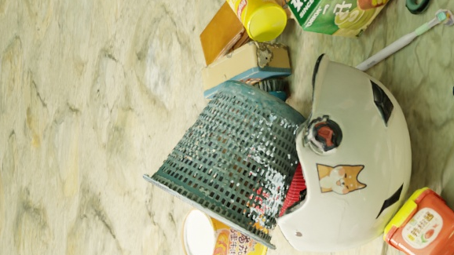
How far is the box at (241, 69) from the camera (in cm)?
126.9
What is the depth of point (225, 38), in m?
1.337
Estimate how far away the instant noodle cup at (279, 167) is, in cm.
119.9
